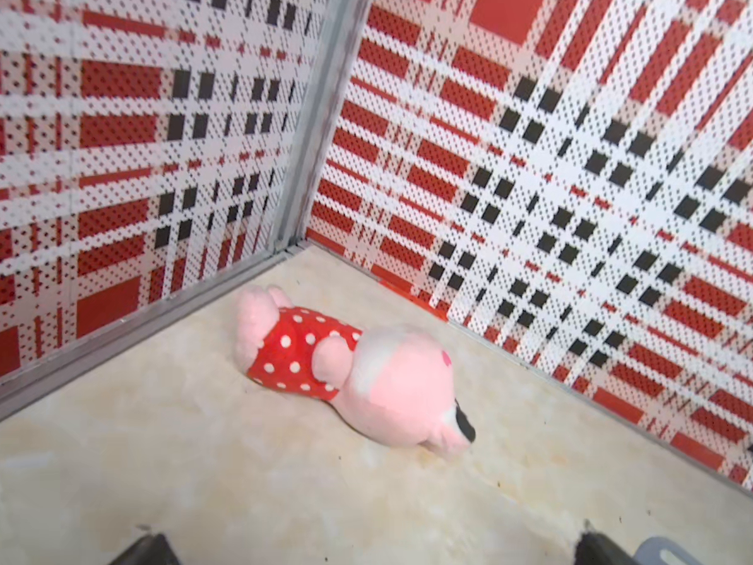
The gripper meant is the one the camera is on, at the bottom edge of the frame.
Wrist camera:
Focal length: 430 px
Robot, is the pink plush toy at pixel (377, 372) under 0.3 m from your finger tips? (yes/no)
Yes

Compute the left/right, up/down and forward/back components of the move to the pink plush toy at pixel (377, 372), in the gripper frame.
Right by 0.008 m / down by 0.086 m / forward by 0.200 m

